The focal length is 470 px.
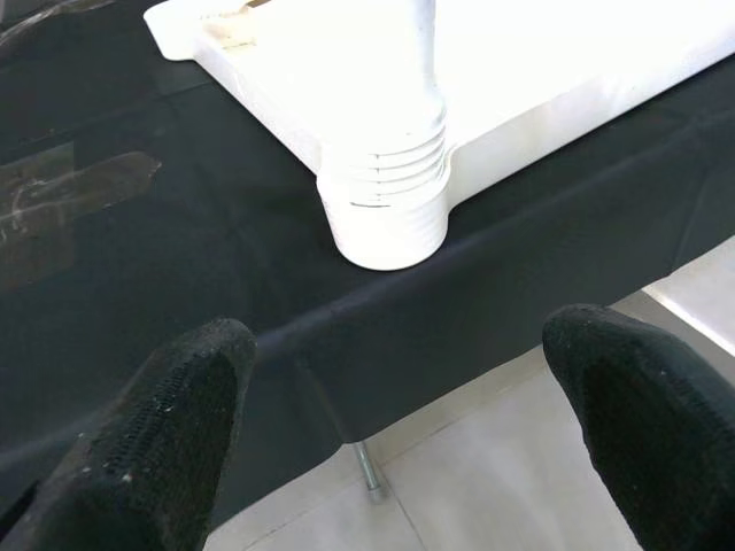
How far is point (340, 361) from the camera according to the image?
0.735 ft

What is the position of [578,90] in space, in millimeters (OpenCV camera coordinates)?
(100, -89, 223)

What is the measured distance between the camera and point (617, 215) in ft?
0.801

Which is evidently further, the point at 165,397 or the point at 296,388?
the point at 296,388

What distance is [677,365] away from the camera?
0.068 meters

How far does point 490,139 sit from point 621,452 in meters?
0.165

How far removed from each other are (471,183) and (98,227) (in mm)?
209

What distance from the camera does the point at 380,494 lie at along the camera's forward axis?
87.7cm

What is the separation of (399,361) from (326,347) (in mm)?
44

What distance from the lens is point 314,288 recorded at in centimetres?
21.4

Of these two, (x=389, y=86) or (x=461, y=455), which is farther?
(x=461, y=455)

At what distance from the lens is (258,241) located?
24.2cm

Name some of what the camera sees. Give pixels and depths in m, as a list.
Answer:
- socket (386,200): 0.184 m

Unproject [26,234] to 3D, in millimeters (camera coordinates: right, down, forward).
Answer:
(-199, -24, 270)

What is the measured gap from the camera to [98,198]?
0.287 meters

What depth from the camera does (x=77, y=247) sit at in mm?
256

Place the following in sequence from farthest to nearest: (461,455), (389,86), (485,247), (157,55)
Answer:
(461,455) > (157,55) > (485,247) > (389,86)

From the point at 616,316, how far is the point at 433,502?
0.874m
